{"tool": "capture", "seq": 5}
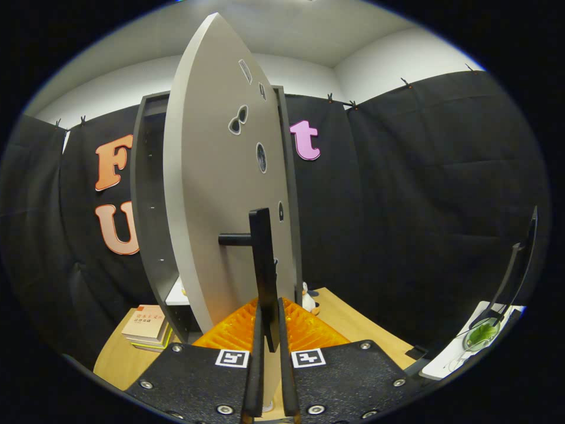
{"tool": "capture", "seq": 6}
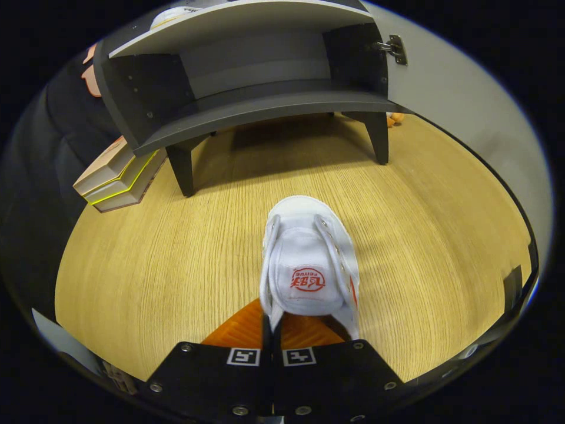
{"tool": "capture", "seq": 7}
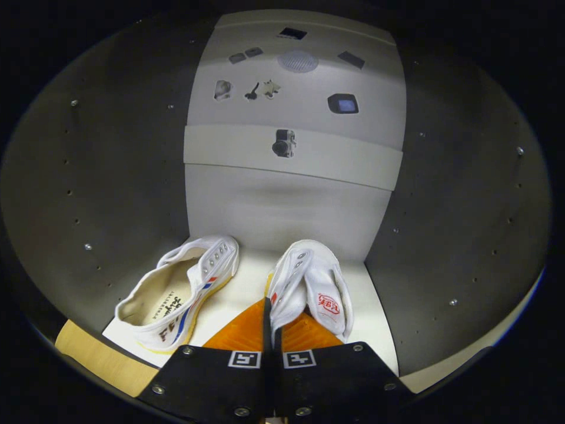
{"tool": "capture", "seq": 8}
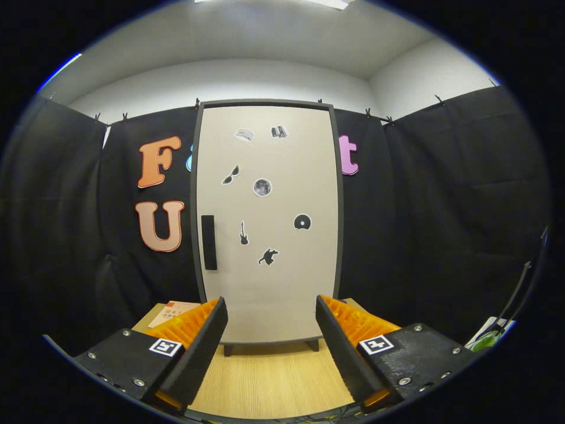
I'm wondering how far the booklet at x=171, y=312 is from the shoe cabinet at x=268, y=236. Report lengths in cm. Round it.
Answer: approx 57 cm
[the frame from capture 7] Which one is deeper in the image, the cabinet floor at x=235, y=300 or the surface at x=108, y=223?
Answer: The cabinet floor at x=235, y=300 is the farther one.
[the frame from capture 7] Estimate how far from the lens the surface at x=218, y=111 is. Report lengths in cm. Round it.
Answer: 25 cm from the camera.
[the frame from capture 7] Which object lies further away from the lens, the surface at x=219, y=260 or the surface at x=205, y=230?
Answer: The surface at x=205, y=230 is more distant.
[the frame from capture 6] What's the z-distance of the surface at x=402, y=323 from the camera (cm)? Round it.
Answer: 11 cm.
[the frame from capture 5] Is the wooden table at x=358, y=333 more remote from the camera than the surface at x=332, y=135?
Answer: Nope.
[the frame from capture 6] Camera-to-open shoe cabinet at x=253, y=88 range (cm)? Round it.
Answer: Roughly 29 cm.
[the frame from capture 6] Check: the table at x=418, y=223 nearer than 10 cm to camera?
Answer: Nope.
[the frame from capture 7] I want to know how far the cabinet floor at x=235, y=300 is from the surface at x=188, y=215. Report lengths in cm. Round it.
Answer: My estimate is 20 cm.
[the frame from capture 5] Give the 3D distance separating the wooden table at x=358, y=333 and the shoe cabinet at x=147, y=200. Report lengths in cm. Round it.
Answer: 79 cm
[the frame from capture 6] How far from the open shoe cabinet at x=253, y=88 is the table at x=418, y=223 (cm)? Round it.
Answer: roughly 36 cm
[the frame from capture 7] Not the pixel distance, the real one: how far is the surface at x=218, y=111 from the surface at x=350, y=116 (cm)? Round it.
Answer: I get 20 cm.
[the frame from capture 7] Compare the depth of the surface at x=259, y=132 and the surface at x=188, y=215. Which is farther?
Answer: The surface at x=188, y=215 is deeper.
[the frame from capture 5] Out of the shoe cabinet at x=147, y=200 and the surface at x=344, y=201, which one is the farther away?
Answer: the surface at x=344, y=201
